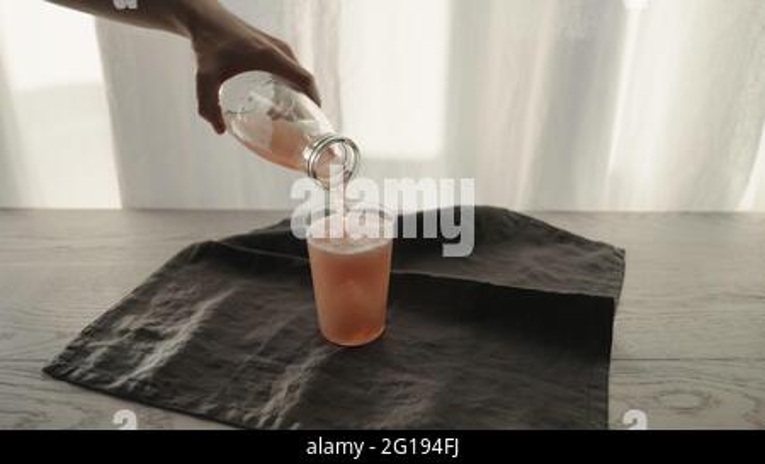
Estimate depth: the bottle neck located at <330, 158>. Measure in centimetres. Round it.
~94 centimetres
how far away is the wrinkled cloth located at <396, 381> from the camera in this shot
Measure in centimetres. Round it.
~89 centimetres
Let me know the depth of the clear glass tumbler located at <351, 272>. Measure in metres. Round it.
~0.92 metres
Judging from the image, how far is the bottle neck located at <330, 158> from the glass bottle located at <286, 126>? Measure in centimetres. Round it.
~6 centimetres
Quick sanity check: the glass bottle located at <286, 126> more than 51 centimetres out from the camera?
Yep
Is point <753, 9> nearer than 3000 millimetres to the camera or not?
Yep
